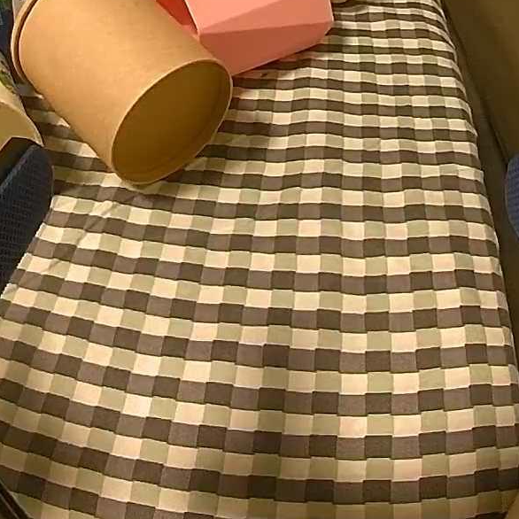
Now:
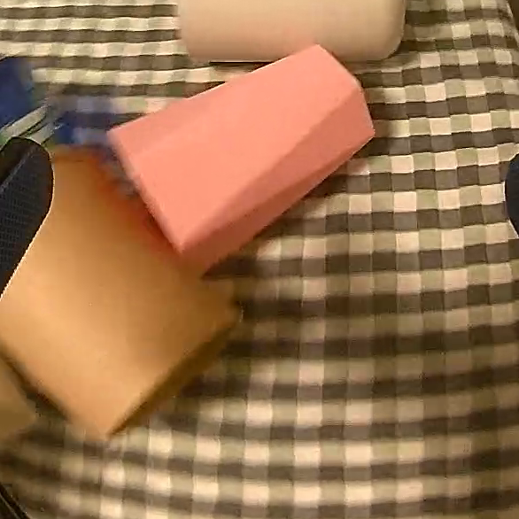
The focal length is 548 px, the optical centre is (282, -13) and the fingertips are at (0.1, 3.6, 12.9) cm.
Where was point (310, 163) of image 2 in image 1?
[288, 20]
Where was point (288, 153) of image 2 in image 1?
[274, 3]
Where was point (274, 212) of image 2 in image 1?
[259, 54]
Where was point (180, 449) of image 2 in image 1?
[156, 220]
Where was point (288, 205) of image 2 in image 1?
[269, 56]
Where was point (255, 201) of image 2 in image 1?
[249, 26]
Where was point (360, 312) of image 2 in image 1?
[316, 131]
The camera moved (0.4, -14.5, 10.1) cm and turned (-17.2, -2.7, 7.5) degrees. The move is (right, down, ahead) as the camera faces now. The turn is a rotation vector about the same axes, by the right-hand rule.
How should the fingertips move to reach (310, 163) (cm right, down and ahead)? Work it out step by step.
Match in image 1: (288, 20)
Lens distortion: small
Corrected for the turn = (288, 20) rotated by (17.2, 2.7, -7.5) degrees = (308, -150)
Disparity in y = -150 - 163 = -313 px
Pixels from centre = -150 - (-13) = -137 px
Depth = (focal length · move down - pixels from centre · move ahead) / disparity = (548 · (-14.5) - (-137) · 10.1) / (-313) = (-7946 - (-1383.7)) / (-313) = -6562.3 / (-313) = 21.0 cm
Right of the camera ≈ 1.1 cm
Down from the camera ≈ 7.0 cm
Offset = (right, down, depth) - fingertips = (1.1, 7.0, 21.0) - (0.1, 3.6, 12.9) = (1.0, 3.4, 8.1) cm
Would closing now pinch that exact spot? no
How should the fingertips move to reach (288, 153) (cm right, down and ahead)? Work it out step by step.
Match in image 1: (274, 3)
Lens distortion: small
Corrected for the turn = (274, 3) rotated by (17.2, 2.7, -7.5) degrees = (291, -166)
Disparity in y = -166 - 153 = -319 px
Pixels from centre = -166 - (-13) = -153 px
Depth = (focal length · move down - pixels from centre · move ahead) / disparity = (548 · (-14.5) - (-153) · 10.1) / (-319) = (-7946 - (-1545.3)) / (-319) = -6400.7 / (-319) = 20.1 cm
Right of the camera ≈ 0.2 cm
Down from the camera ≈ 6.3 cm
Offset = (right, down, depth) - fingertips = (0.2, 6.3, 20.1) - (0.1, 3.6, 12.9) = (0.1, 2.7, 7.2) cm
Would closing now pinch that exact spot? no
